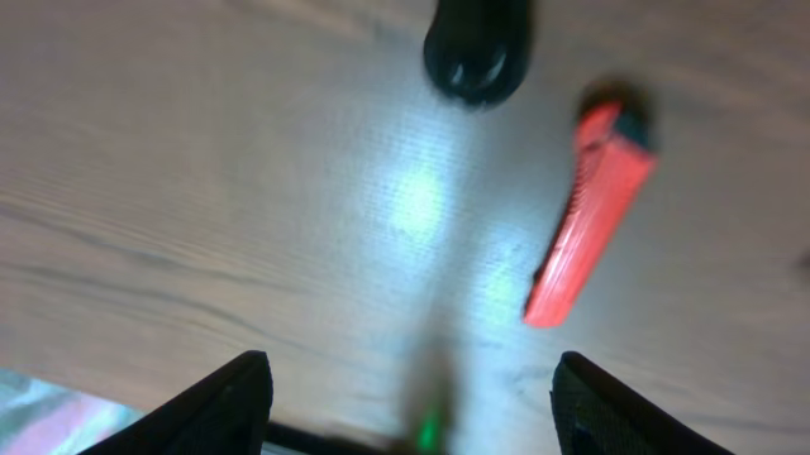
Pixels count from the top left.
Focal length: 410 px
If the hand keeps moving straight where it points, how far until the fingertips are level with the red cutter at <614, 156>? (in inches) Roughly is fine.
5 in
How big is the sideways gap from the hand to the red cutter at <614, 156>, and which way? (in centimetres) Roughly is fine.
10 cm to the right
